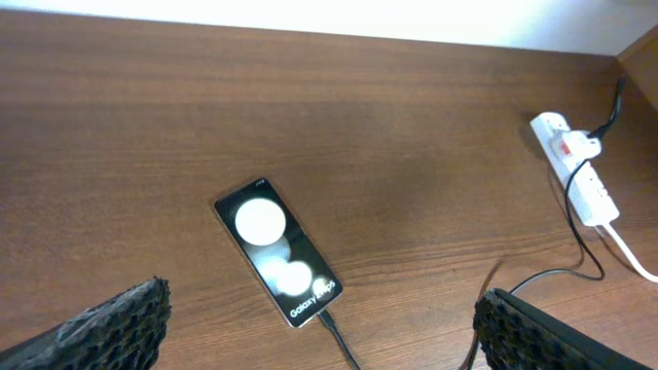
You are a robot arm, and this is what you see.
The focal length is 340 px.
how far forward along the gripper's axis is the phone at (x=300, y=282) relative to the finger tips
0.211 metres.
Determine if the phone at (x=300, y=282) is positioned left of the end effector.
Yep.
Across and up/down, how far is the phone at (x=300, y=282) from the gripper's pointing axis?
Left 0.031 metres, then down 0.184 metres.
